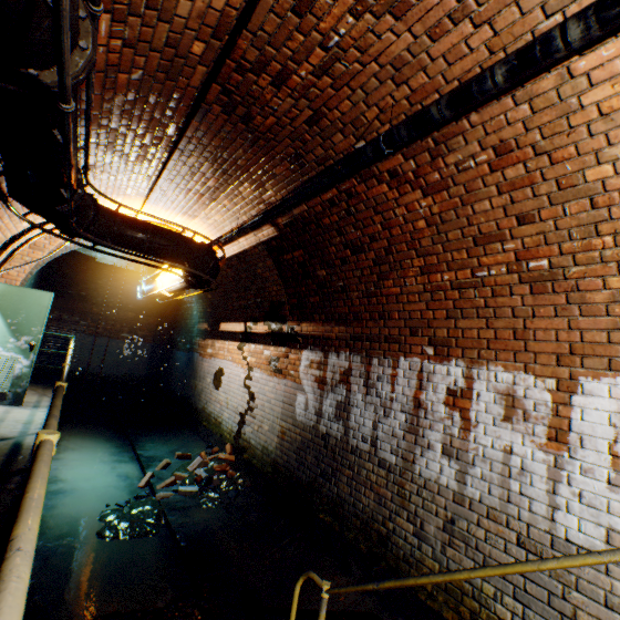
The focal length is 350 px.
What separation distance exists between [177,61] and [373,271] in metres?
2.80

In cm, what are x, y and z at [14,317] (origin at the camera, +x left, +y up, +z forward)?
(537, -13, 623)

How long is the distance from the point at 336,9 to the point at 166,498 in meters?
6.49

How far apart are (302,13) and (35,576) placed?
558cm

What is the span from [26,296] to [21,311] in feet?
0.96

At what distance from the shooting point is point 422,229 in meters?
3.51

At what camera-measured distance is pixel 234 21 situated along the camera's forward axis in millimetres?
2408

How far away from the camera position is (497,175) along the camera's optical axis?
2.77m

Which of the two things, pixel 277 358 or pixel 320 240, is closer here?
pixel 320 240

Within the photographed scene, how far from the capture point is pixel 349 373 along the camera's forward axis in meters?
4.72

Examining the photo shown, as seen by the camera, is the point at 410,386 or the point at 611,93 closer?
the point at 611,93

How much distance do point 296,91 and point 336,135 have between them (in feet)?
2.09

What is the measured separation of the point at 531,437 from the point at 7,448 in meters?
5.63

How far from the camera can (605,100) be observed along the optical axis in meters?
2.13

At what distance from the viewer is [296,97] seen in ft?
9.50

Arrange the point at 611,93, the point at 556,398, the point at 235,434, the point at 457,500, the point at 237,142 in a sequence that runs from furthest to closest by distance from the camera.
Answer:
the point at 235,434, the point at 237,142, the point at 457,500, the point at 556,398, the point at 611,93

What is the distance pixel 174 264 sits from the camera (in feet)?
14.4

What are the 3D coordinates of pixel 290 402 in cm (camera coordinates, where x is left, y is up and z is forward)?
(33, -150, 576)

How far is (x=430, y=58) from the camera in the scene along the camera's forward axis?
7.93ft

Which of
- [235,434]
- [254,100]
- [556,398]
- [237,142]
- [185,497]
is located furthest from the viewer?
[235,434]

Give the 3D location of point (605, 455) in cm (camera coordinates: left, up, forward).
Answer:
(-198, -98, 248)

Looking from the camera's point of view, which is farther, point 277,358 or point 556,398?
point 277,358

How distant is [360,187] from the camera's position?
12.2ft
